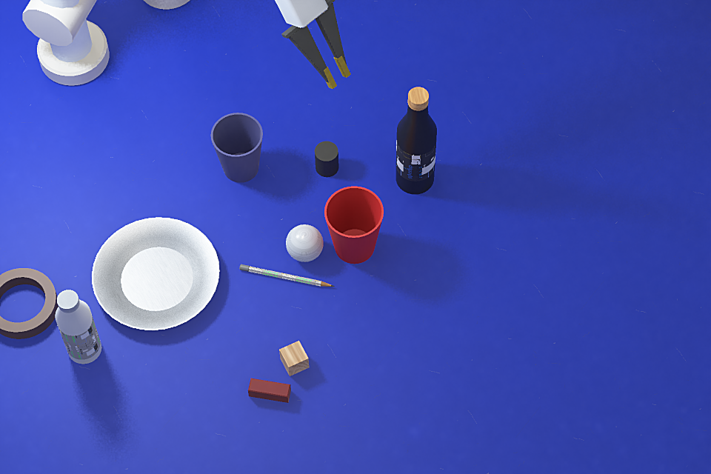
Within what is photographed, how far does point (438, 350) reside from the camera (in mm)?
2505

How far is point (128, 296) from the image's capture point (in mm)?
2548

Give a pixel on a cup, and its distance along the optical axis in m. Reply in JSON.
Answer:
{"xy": [354, 222], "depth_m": 2.587}

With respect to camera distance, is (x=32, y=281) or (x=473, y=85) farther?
(x=473, y=85)

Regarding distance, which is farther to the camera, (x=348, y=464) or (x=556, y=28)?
(x=556, y=28)

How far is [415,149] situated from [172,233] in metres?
0.396

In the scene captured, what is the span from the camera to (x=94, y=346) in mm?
2472

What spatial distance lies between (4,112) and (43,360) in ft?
1.468

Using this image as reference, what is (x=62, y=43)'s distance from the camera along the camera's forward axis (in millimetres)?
2642

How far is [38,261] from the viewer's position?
2583mm

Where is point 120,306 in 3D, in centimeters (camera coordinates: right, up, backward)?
(-35.1, -10.3, -253.2)

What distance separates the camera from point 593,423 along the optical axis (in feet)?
8.027

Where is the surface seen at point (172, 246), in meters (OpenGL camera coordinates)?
(-0.280, -0.015, -2.587)

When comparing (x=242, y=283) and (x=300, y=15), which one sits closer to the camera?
(x=300, y=15)

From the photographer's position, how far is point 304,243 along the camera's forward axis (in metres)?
2.534

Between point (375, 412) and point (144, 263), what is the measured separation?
427mm

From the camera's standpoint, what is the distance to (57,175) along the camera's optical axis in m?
2.657

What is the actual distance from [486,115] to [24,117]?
0.740 m
